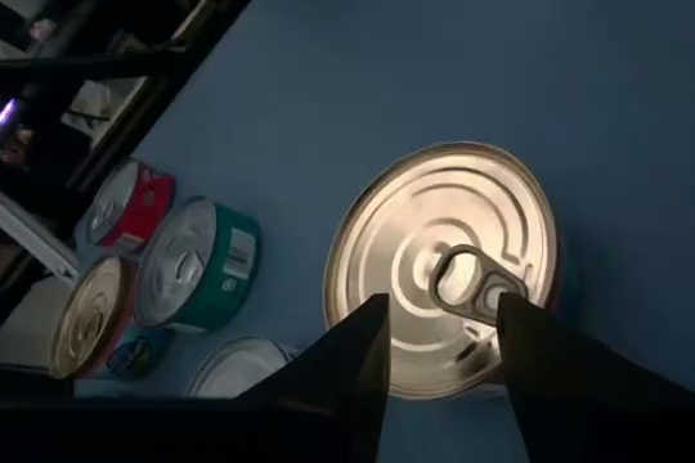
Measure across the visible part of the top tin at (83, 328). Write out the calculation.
True size ≈ 8.2 cm
Edge pixels: (55, 376), (125, 260)
Size in pixels = √((125 - 55)² + (376 - 260)²) = 135 px
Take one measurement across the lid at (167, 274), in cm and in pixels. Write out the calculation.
True size ≈ 8.3 cm
Edge pixels: (146, 323), (202, 198)
Size in pixels = √((202 - 146)² + (323 - 198)²) = 137 px
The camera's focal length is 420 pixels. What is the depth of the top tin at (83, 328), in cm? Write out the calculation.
Depth = focal length × true size / size in pixels = 420 × 8.2 / 135 = 25.5 cm
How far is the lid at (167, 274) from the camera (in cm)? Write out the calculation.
Depth = focal length × true size / size in pixels = 420 × 8.3 / 137 = 25.4 cm
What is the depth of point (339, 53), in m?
0.31
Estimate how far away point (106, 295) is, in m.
0.27
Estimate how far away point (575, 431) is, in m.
0.07
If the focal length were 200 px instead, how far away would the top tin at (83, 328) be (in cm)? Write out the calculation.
Depth = focal length × true size / size in pixels = 200 × 8.2 / 135 = 12.1 cm
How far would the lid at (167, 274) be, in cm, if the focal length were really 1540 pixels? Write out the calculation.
Depth = focal length × true size / size in pixels = 1540 × 8.3 / 137 = 93.3 cm
